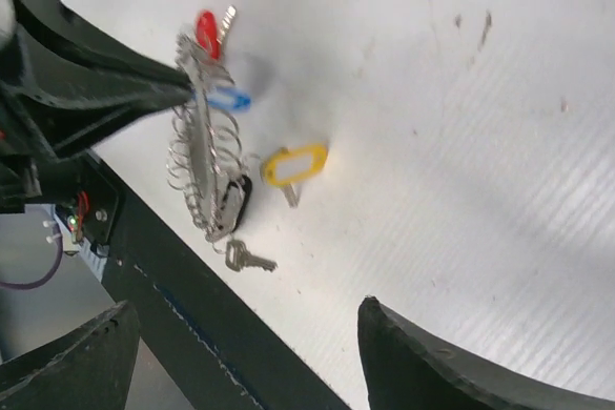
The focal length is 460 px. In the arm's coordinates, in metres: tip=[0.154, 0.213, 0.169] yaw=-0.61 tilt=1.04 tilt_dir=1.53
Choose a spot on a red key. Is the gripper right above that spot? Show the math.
Red key: pixel (208, 26)
Going straight down, the gripper lands at: (429, 272)
Error right in the picture ~ -0.179 m
Error up in the picture ~ 0.188 m
Picture right, in the arm's axes = (cos(yaw), sin(yaw)) = (cos(-0.61), sin(-0.61)) = (0.820, -0.573)
Picture up, in the arm's axes = (-sin(yaw), cos(yaw)) = (0.573, 0.820)
Move = error right * picture right + error up * picture up = -0.179 * (0.820, -0.573) + 0.188 * (0.573, 0.820) = (-0.039, 0.257) m
New position = tip + move = (0.154, 0.213) + (-0.039, 0.257) = (0.115, 0.470) m
Length of the move = sqrt((-0.039)**2 + 0.257**2) = 0.260 m
Lined up (within 0.02 m)? 0.260 >= 0.02, so no
